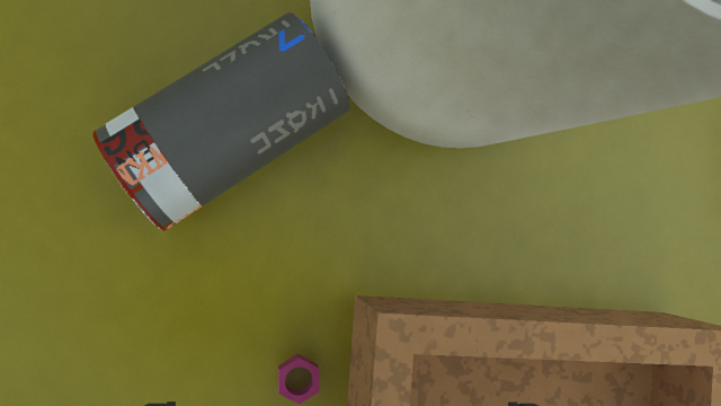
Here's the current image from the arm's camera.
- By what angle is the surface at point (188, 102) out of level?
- 26°
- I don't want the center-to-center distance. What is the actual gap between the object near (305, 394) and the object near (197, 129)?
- 4.2 cm
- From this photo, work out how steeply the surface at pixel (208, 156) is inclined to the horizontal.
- 27°
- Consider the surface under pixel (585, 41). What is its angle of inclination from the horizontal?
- 89°
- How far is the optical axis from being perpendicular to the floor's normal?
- 80°
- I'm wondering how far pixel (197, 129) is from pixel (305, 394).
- 6.8 cm
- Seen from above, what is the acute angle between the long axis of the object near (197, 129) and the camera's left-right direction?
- 34°
